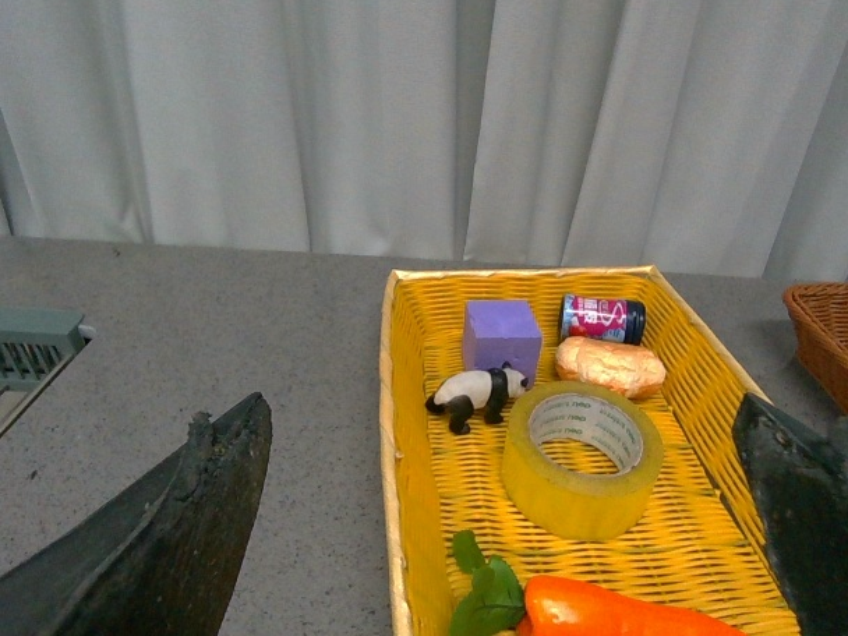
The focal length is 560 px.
Suppose I mirror this picture across its vertical axis. Would the tape then appear on the left or right?
Answer:
left
Scanning the camera image from right to left, does the tape show up later than the gripper?
Answer:
no
